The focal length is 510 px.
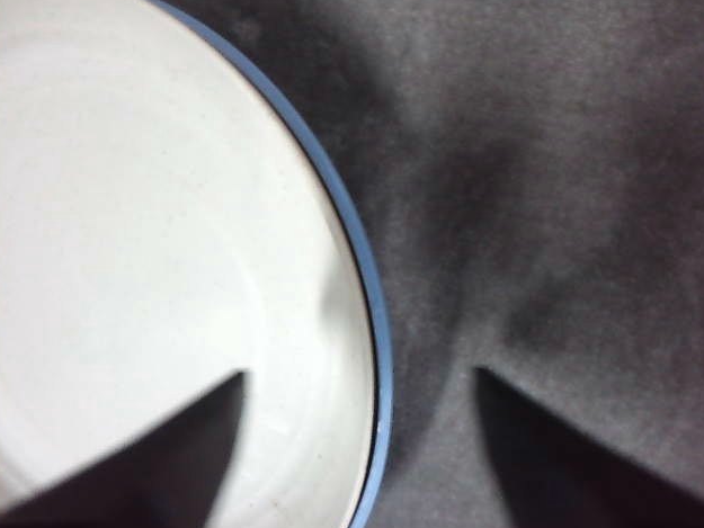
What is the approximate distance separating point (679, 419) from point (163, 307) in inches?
5.68

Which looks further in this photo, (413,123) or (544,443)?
(413,123)

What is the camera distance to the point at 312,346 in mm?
143

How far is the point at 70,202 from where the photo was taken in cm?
16.3

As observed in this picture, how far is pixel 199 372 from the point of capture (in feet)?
0.53

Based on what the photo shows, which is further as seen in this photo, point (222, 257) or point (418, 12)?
point (222, 257)

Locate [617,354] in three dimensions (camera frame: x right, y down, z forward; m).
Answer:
(0.065, 0.022, 0.123)

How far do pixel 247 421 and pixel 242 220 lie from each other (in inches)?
2.47

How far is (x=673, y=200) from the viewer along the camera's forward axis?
0.11 metres

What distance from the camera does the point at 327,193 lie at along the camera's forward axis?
0.13 metres

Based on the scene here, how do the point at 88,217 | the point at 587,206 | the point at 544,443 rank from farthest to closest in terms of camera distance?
the point at 88,217, the point at 587,206, the point at 544,443

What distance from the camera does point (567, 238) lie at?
122 millimetres

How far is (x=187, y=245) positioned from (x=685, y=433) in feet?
0.46

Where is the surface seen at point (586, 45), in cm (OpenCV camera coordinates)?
(5.3, -4.9, 11.4)

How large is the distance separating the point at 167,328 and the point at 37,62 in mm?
85

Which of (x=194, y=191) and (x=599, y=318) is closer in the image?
(x=599, y=318)

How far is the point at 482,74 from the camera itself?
0.403 ft

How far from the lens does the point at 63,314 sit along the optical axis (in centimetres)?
17.5

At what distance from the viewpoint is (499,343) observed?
0.13 m

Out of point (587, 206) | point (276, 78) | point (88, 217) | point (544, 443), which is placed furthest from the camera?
point (88, 217)

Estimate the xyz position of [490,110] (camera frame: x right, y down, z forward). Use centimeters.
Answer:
(3.4, -3.7, 12.3)

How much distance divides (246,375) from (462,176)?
7.3 cm

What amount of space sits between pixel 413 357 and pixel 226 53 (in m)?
0.09
